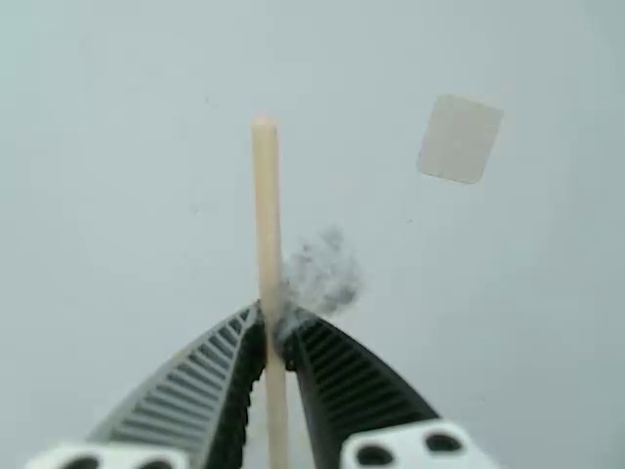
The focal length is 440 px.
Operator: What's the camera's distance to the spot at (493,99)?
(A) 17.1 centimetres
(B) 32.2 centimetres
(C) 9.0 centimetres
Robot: (B) 32.2 centimetres
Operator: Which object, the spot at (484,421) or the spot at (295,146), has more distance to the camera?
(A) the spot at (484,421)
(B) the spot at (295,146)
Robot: (A) the spot at (484,421)
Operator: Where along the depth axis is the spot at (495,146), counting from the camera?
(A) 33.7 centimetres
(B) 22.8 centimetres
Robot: (A) 33.7 centimetres
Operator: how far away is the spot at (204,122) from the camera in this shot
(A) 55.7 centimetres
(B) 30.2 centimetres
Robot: (B) 30.2 centimetres
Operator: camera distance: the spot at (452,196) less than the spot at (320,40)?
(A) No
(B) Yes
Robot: (A) No
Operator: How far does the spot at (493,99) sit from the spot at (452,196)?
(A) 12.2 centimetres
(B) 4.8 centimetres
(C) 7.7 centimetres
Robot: (C) 7.7 centimetres
